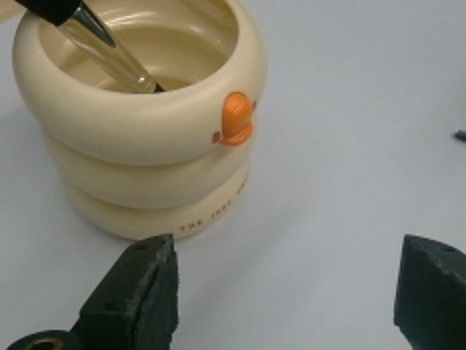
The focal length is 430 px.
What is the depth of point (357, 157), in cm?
28.0
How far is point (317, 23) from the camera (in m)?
0.339
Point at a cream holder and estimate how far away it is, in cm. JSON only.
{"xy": [145, 121], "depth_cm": 15.4}
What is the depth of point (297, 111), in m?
0.292
